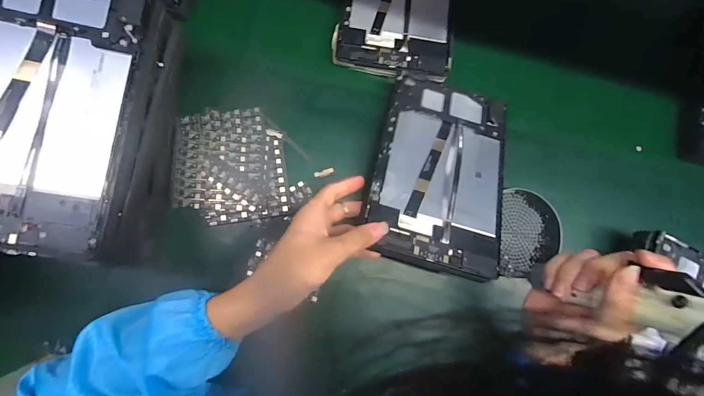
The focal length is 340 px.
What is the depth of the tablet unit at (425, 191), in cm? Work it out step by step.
Edge pixels: (435, 82), (435, 272)
Actual size: about 22.3 cm
Size in the image = 272 - 82 = 190 px
Distance = focal length * actual size / size in the image = 340 * 22.3 / 190 = 39.9 cm
